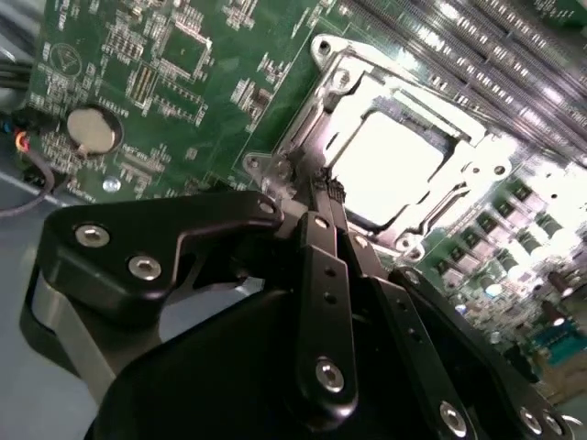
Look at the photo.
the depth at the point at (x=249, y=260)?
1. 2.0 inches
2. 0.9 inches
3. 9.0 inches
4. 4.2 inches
4. 4.2 inches

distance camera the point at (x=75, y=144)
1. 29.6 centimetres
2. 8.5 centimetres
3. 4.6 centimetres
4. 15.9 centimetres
4. 15.9 centimetres

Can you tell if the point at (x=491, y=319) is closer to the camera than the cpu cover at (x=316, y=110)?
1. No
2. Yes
1. No

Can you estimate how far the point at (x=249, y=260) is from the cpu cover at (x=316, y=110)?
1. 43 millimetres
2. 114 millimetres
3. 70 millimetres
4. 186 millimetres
3. 70 millimetres

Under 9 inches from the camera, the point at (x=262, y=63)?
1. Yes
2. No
1. Yes

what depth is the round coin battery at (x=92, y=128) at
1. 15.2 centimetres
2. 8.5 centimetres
1. 15.2 centimetres

